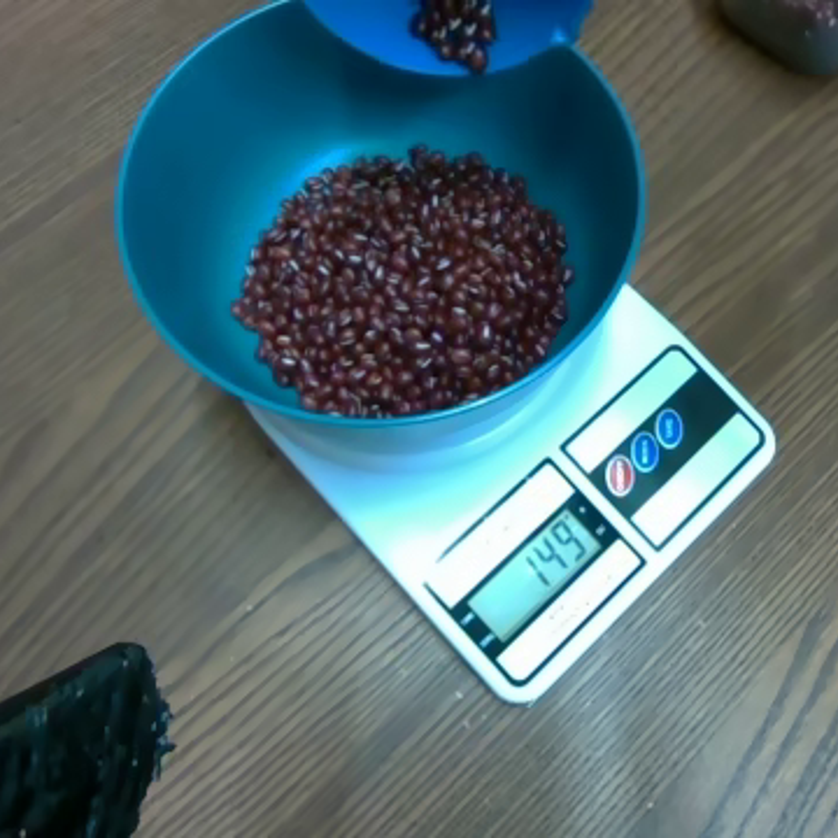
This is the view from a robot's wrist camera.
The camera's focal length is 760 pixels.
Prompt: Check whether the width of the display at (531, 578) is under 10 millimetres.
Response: no

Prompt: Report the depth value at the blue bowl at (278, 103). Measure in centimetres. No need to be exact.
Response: 28 centimetres

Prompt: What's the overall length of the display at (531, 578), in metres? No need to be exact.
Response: 0.05 metres

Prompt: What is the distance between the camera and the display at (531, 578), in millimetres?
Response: 286 millimetres

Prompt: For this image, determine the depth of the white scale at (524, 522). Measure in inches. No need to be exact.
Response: 11 inches

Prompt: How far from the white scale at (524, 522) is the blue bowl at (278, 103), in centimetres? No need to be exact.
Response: 18 centimetres

